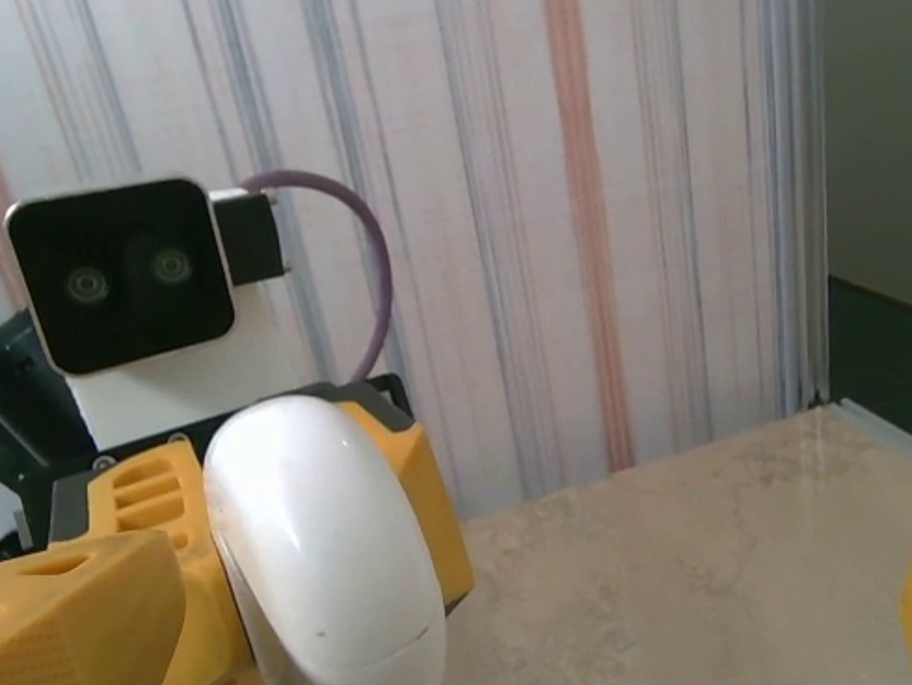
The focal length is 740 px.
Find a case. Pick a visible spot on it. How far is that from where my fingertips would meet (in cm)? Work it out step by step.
Where the fingertips would meet: pixel (540, 567), depth ≈ 9.4 cm
Case: pixel (326, 587), depth ≈ 8.7 cm
Ahead = object depth - fingertip depth = 8.7 - 9.4 = -0.7 cm
Right of the fingertips ≈ -2.6 cm
Down from the fingertips ≈ 0.0 cm
Total distance = √(ahead² + right² + down²) = √((-0.7)² + (-2.6)² + 0.0²) = 2.7 cm
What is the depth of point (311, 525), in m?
0.090
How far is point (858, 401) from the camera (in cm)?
244.2
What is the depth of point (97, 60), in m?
0.605
